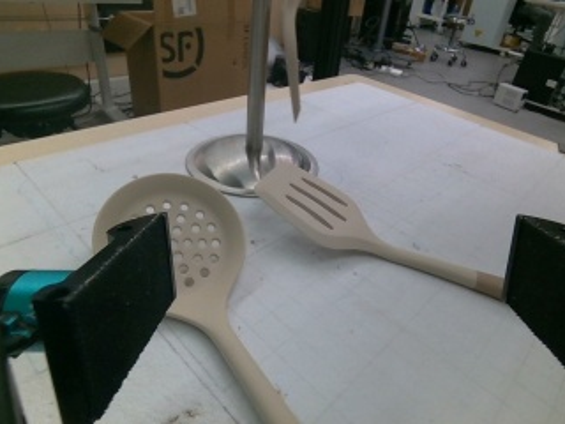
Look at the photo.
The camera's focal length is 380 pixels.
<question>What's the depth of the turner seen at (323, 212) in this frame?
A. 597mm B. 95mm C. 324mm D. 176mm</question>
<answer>C</answer>
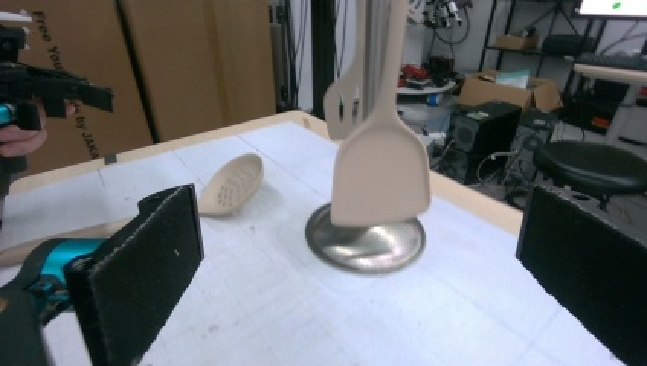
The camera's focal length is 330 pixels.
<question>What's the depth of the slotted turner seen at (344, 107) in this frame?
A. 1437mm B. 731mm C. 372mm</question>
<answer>C</answer>
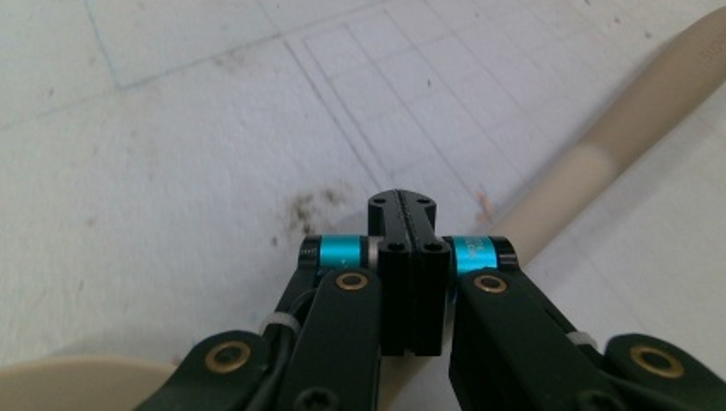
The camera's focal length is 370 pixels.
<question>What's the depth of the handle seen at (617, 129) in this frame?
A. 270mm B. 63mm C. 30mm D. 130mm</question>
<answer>D</answer>
